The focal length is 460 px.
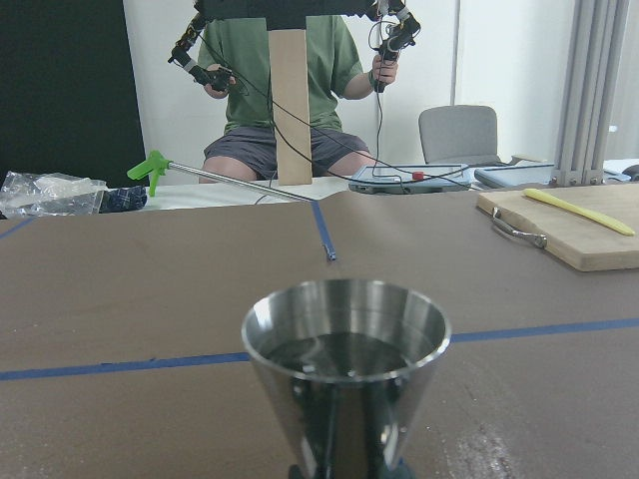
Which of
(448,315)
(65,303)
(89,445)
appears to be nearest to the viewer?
(89,445)

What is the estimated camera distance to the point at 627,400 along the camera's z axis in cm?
24.9

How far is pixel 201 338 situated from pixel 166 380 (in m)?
0.049

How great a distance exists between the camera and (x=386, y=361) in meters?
0.194

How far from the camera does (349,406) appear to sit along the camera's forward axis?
15.4cm

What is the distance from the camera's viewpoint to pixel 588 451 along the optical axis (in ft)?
0.711

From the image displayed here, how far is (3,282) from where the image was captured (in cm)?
44.4

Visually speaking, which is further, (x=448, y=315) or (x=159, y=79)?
(x=159, y=79)

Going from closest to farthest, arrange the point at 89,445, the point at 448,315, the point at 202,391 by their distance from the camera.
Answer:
1. the point at 89,445
2. the point at 202,391
3. the point at 448,315

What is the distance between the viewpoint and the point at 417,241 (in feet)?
1.649

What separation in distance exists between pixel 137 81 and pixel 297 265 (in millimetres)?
2230

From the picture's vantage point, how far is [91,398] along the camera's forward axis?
0.889 ft

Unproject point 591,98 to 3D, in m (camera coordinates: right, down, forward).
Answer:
(0.375, -0.199, 0.639)

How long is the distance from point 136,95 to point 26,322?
87.38 inches

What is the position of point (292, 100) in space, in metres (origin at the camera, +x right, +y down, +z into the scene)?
(-0.074, -0.373, 1.222)

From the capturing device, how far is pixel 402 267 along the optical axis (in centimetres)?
43.6

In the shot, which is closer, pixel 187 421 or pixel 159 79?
pixel 187 421

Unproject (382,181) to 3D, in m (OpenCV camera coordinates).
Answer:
(0.155, -0.150, 1.143)

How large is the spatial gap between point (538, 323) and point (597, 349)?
4.2 centimetres

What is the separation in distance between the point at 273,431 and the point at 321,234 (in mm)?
323

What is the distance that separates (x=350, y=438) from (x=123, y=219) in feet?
1.859

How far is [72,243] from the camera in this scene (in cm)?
54.8

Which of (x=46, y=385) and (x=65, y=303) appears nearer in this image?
(x=46, y=385)
